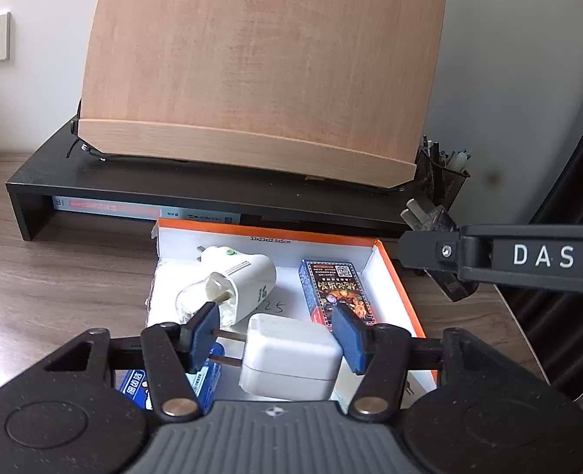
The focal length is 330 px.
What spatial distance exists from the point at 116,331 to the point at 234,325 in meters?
0.102

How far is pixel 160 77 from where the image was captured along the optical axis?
278 millimetres

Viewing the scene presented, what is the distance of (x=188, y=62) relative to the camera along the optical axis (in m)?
0.277

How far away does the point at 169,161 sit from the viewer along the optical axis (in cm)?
31.2

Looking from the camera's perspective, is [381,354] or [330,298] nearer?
[381,354]

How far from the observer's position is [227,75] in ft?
0.955

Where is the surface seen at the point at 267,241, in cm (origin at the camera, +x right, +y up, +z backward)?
(-2.3, -0.4, -31.5)

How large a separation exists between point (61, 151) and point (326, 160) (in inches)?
11.65

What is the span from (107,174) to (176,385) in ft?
0.898

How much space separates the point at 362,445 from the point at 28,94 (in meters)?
0.579

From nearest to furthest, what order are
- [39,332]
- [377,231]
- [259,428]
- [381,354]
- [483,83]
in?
1. [259,428]
2. [381,354]
3. [39,332]
4. [377,231]
5. [483,83]

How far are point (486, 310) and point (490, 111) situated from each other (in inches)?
14.18

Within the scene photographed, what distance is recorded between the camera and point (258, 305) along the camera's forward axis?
0.271 metres

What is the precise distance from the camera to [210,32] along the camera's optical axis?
26.8 centimetres

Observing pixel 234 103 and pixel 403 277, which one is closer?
pixel 234 103

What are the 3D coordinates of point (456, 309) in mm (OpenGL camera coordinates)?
(204, -89, -356)

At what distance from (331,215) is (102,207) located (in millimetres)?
255

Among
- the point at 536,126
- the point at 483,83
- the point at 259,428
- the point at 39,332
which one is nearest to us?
the point at 259,428

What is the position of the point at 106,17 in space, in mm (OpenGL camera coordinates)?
(-185, 226, -235)

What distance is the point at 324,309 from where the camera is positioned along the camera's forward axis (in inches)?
11.12

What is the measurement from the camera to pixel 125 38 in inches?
9.88

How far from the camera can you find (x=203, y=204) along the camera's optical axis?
0.282 m

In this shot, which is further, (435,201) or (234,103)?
(435,201)
